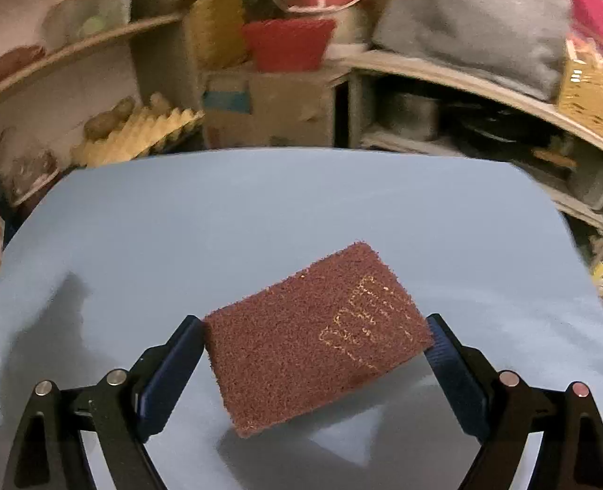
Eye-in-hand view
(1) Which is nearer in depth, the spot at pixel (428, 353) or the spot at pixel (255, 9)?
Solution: spot at pixel (428, 353)
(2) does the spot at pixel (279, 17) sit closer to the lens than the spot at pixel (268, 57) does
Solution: No.
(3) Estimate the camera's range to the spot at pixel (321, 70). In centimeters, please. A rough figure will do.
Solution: 56
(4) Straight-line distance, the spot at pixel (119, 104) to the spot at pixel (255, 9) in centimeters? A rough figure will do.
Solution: 51
